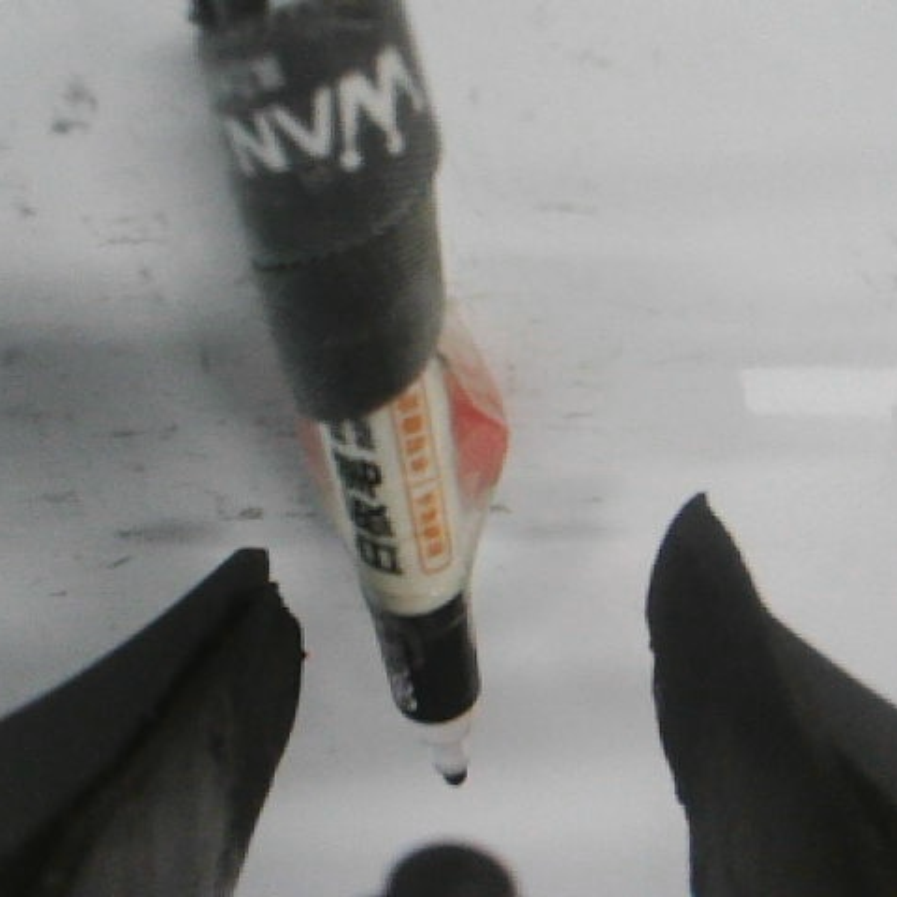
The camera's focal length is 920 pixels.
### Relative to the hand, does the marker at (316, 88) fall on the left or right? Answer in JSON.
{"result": "left"}

